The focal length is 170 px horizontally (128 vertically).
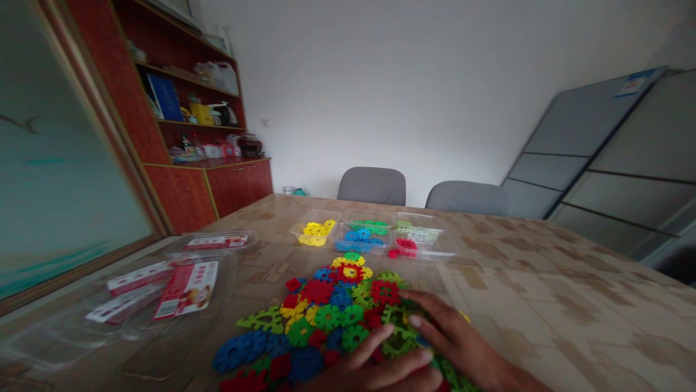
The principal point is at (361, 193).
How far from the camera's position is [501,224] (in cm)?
69.4

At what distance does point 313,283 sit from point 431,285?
245mm

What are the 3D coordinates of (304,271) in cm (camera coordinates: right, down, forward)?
(-12.1, 22.1, 36.5)

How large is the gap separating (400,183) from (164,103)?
153.1 cm

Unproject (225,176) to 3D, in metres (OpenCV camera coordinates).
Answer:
(-1.022, -0.169, 1.283)

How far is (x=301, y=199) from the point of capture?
29.76 inches

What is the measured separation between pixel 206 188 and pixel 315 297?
4.489 feet

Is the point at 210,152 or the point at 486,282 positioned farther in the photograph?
the point at 210,152

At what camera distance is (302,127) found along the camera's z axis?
1578 mm

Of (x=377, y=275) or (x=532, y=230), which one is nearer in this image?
(x=377, y=275)

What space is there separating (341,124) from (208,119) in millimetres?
1005

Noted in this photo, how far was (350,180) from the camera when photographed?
1036mm

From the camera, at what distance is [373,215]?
2.119 feet

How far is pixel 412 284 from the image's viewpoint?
1.187 feet

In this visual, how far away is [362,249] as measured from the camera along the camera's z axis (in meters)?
0.454

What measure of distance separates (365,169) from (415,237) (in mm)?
639

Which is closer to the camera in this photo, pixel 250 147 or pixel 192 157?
pixel 192 157

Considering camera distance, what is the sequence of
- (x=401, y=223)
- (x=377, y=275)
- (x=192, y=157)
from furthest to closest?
1. (x=192, y=157)
2. (x=401, y=223)
3. (x=377, y=275)

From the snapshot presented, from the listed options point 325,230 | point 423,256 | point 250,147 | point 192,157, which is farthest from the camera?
point 250,147

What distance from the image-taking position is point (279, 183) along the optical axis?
1.953 meters

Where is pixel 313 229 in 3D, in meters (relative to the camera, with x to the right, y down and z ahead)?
(-0.138, 0.138, 0.498)

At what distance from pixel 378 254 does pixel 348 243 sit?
0.292 ft

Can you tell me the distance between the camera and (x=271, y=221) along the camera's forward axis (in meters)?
0.557
